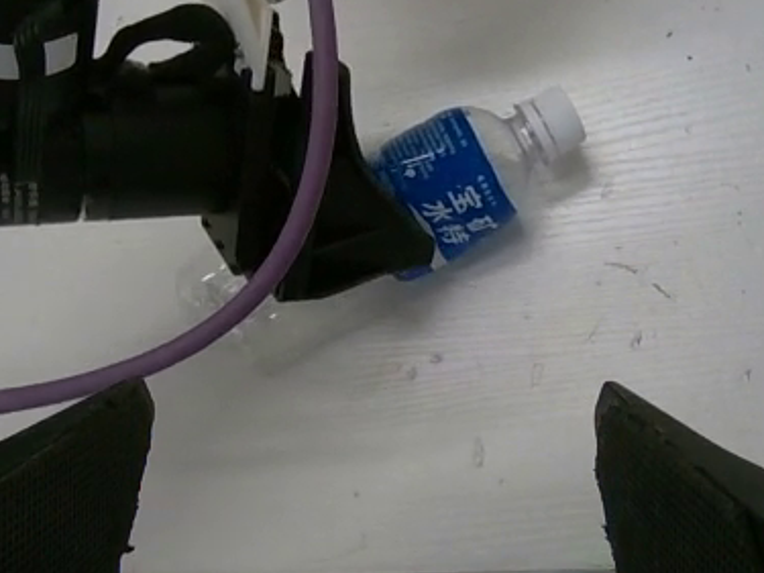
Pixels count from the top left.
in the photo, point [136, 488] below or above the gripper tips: below
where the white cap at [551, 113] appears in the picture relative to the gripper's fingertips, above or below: above
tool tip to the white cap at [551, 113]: 26.3 cm
